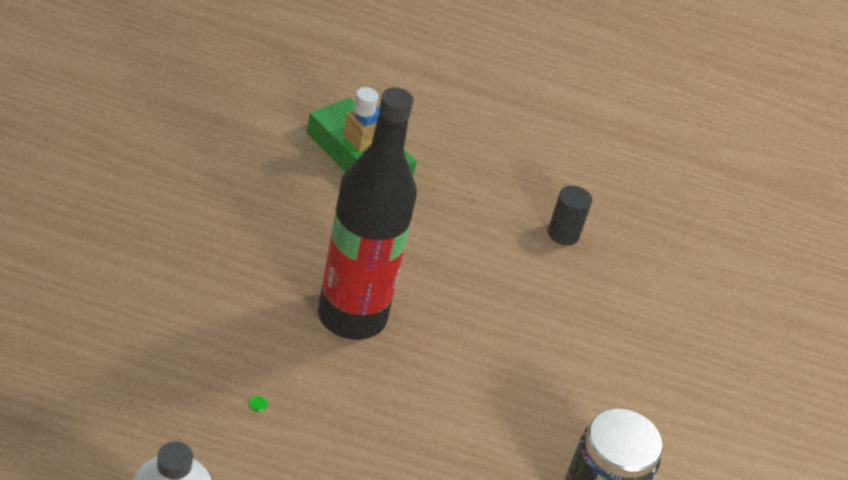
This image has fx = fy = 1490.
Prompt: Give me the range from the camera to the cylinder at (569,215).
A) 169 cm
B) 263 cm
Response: A

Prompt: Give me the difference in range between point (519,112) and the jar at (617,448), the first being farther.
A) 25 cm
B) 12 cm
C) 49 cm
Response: C

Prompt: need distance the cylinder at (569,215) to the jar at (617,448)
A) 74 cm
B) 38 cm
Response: B

